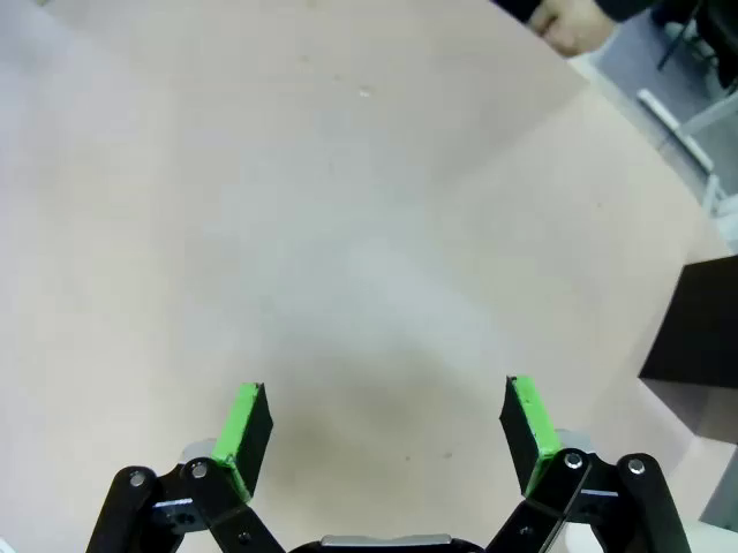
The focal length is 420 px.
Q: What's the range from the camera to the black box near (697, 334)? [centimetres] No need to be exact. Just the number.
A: 24
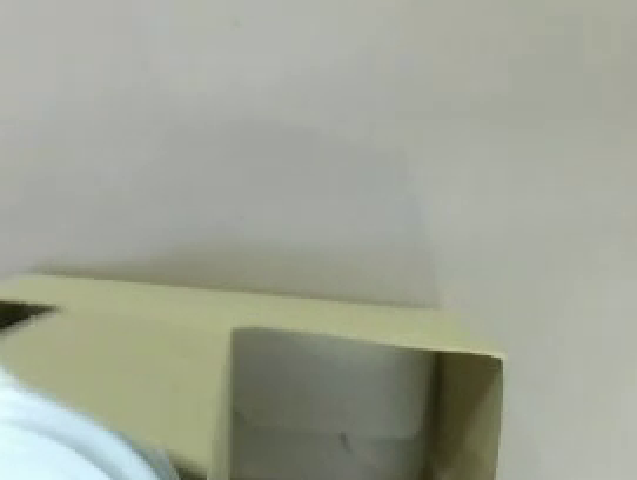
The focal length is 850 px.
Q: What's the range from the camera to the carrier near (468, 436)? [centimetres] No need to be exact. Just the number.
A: 31
